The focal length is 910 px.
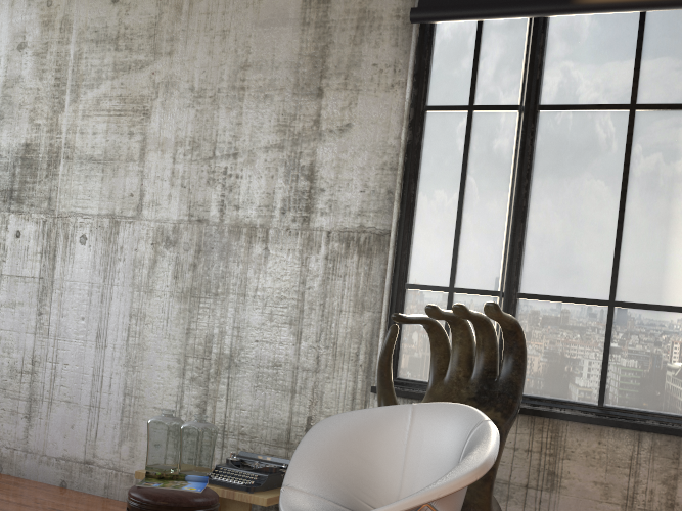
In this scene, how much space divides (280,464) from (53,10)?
368cm

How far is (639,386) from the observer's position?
4.63 meters

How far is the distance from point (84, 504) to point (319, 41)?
127 inches

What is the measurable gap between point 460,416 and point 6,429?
3938mm

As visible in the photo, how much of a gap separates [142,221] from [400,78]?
196 cm

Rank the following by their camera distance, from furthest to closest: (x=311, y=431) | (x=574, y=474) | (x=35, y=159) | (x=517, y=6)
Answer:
(x=35, y=159), (x=517, y=6), (x=574, y=474), (x=311, y=431)

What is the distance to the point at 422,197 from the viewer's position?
5.28m

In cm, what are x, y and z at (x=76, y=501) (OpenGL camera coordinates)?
(-169, -157, -571)

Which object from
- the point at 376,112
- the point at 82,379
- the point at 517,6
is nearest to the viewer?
the point at 517,6

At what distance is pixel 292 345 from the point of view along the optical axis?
5.43 meters

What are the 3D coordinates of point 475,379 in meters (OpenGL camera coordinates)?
(0.67, -0.61, -4.44)

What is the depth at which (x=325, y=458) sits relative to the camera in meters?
3.78

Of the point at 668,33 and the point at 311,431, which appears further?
the point at 668,33

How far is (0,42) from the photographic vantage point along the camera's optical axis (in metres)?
6.77

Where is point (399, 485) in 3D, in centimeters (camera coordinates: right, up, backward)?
(25, -98, -379)

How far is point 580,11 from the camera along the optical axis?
15.7ft

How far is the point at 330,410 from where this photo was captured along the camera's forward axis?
17.3 feet

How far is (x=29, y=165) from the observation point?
21.4 feet

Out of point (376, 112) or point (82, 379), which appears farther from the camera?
point (82, 379)

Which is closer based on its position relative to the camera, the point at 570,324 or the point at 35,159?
the point at 570,324

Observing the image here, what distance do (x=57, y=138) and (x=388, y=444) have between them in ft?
12.3

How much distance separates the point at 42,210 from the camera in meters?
6.42

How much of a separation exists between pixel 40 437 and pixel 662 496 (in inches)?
161
